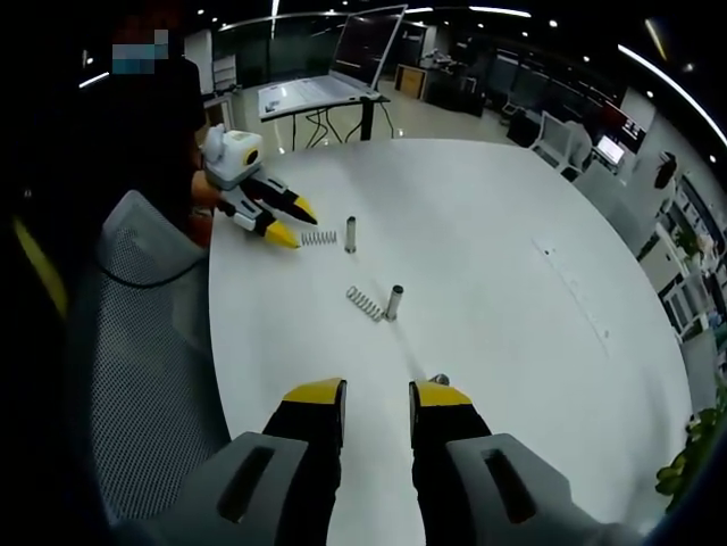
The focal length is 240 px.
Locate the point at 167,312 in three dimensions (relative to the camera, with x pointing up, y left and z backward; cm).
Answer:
(-4.3, 25.6, -21.6)

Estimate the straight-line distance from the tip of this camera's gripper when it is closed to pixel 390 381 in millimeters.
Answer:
130

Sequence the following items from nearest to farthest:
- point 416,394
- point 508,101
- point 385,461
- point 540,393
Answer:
point 416,394 → point 385,461 → point 540,393 → point 508,101

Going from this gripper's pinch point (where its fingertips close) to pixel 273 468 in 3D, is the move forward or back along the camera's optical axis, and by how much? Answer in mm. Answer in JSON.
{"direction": "back", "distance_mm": 80}

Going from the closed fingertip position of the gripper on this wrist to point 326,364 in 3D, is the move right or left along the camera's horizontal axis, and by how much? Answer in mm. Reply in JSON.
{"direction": "left", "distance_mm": 55}

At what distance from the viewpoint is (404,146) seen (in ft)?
1.934

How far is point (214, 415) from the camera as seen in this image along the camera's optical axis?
201 mm

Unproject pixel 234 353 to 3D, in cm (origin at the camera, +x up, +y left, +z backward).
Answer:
(-8.9, 16.4, -24.0)

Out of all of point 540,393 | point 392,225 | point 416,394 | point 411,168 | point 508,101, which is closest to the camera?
point 416,394

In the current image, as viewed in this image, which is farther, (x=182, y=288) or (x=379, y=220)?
(x=379, y=220)

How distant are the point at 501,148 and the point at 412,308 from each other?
0.813 meters

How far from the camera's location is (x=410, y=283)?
0.322 meters

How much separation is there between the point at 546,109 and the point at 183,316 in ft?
18.710

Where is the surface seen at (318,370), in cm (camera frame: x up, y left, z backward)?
(-10.1, 6.0, -24.3)

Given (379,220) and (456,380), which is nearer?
(456,380)

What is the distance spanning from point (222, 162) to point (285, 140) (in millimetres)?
2678

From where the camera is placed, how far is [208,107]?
1209 millimetres

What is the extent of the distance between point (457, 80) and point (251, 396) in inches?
227.10

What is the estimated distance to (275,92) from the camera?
0.468m

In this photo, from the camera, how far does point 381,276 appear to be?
32.4 centimetres

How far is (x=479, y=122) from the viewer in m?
3.810

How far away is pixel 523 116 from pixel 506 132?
26.08 inches

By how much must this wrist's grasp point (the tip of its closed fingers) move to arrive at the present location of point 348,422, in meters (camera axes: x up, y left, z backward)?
(-0.086, 0.030, -0.088)

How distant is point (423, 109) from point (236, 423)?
4.907m

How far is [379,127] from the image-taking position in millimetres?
2723

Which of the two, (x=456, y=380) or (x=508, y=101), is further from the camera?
(x=508, y=101)

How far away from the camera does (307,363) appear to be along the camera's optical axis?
9.70 inches
